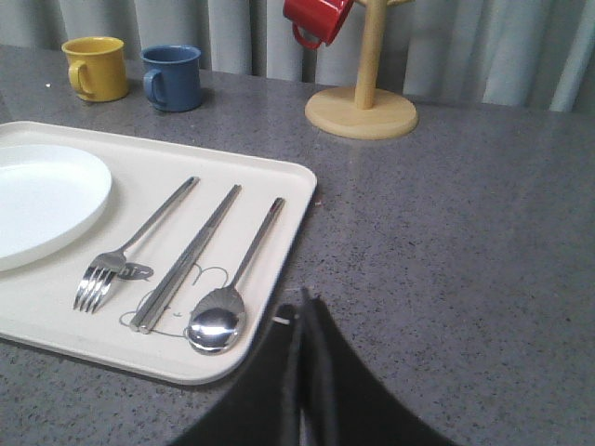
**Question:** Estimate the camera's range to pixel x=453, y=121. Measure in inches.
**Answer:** 24.0 in

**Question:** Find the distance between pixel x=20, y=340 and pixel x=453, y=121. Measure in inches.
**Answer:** 21.1 in

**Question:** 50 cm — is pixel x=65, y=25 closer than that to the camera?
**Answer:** Nope

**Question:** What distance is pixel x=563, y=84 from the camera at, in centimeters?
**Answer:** 62.9 cm

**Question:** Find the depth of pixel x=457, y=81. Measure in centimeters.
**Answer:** 66.5 cm

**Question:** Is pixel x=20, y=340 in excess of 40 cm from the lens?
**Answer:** Nope

